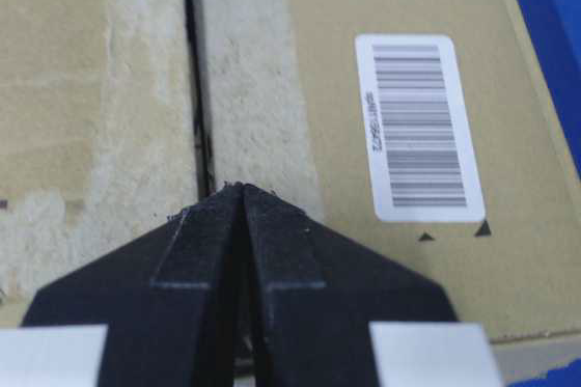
Is the white barcode label seen at (420, 125) small enough across to fit a 4cm opening? Format: JSON
=> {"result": true}
What's the depth to the white barcode label seen at (420, 125)? Answer in cm. Format: JSON
=> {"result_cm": 17.2}
